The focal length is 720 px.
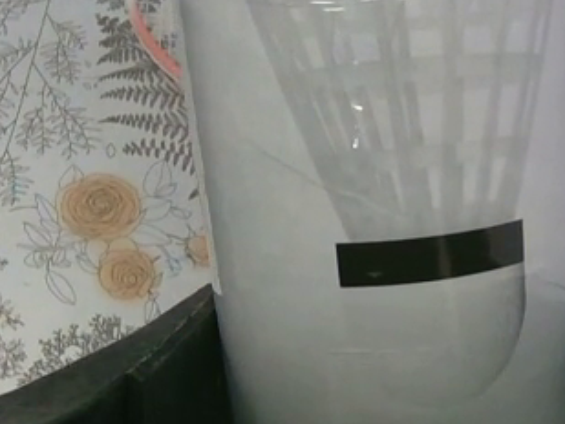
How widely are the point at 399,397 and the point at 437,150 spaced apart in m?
0.034

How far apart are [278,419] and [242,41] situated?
0.053 metres

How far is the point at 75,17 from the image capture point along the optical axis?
0.453 metres

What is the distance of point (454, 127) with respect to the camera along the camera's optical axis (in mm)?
88

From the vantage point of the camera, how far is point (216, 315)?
0.125 metres

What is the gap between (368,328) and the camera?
0.094 meters

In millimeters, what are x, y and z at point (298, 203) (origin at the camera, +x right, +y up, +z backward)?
(2, 1, -93)

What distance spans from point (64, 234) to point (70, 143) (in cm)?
5.6

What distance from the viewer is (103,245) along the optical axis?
37.7 cm

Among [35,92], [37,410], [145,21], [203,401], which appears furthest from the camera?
[145,21]

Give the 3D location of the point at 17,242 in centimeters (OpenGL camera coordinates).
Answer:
(-12.4, -1.4, -36.9)

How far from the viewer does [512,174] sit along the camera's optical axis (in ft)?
0.303

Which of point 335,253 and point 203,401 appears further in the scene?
point 203,401

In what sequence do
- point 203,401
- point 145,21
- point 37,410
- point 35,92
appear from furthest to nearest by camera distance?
point 145,21, point 35,92, point 203,401, point 37,410

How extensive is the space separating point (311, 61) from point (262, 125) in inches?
0.42

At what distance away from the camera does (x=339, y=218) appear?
9.2 centimetres

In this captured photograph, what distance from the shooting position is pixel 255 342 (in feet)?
0.343

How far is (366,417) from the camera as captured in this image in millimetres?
97

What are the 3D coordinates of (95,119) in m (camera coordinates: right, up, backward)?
(-0.100, 0.051, -0.416)

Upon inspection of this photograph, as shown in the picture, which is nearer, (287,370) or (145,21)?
(287,370)
